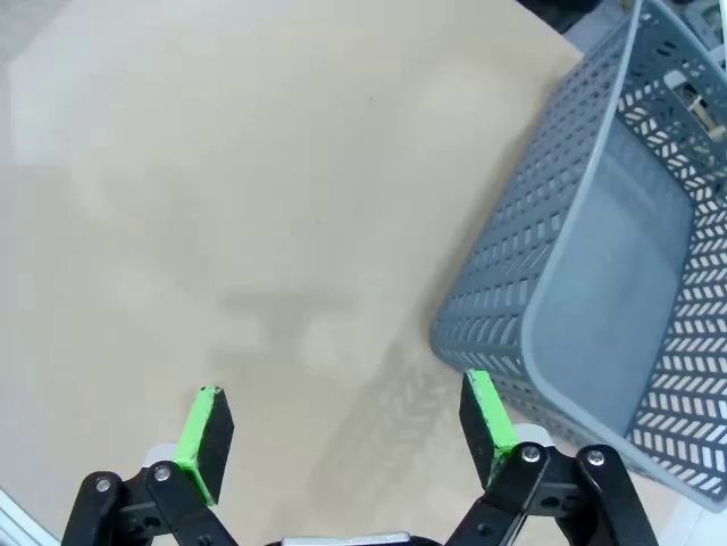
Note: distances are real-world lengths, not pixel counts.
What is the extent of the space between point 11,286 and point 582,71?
1.436ft

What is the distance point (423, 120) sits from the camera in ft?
0.91

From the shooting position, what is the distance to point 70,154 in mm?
226

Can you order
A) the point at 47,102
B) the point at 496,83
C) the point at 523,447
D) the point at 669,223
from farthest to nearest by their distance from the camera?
the point at 669,223 → the point at 496,83 → the point at 47,102 → the point at 523,447

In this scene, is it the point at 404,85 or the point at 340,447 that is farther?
the point at 404,85

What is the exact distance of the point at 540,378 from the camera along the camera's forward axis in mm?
139

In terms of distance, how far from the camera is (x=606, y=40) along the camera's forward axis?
0.754ft

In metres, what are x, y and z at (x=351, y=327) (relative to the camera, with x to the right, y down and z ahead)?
(-0.007, 0.027, 0.253)

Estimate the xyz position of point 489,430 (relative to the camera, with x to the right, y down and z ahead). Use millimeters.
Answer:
(33, 39, 102)

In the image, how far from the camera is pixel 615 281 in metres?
0.30

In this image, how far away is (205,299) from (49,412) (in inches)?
5.40

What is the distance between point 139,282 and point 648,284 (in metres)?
0.40

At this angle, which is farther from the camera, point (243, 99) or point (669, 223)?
point (669, 223)

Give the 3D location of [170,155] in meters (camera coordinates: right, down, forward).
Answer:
(-0.125, -0.083, 0.241)

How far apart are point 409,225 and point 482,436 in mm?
179

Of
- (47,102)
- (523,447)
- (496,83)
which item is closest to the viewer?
(523,447)

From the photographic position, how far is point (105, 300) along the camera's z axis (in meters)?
0.22

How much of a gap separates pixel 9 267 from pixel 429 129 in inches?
12.39

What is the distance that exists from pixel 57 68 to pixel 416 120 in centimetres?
28.6

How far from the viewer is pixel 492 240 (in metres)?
0.24

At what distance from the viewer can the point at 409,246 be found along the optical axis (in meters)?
0.27

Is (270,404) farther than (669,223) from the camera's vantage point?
No

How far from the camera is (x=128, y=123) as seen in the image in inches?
9.30
